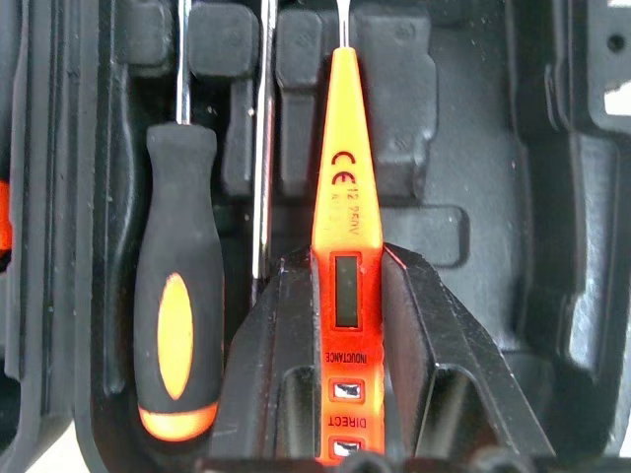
The estimated depth of the tester screwdriver at x=341, y=245 from the camera is 92 mm.
The point at x=242, y=353 lies at roughly 63 mm from the camera.
In this image, the depth of the point at x=338, y=89 is roughly 100 mm.
The camera is separated from the point at x=469, y=169 by 118 mm.
Between the tester screwdriver at x=341, y=245 and the point at x=459, y=120, the distance is 59 mm.
